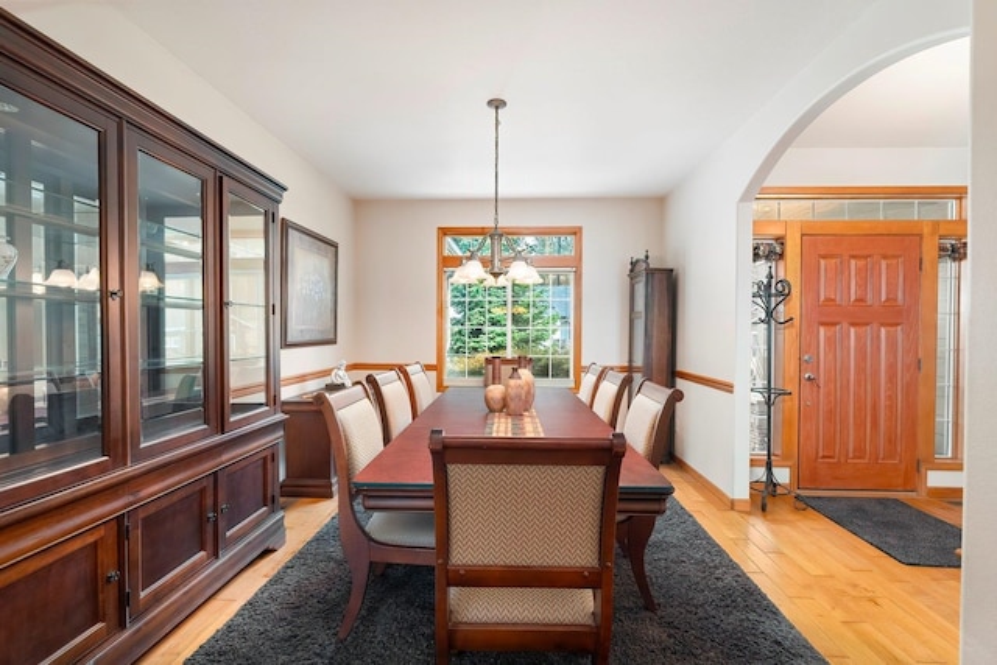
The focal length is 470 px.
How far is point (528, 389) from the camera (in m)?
2.550
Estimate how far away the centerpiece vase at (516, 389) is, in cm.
251.2
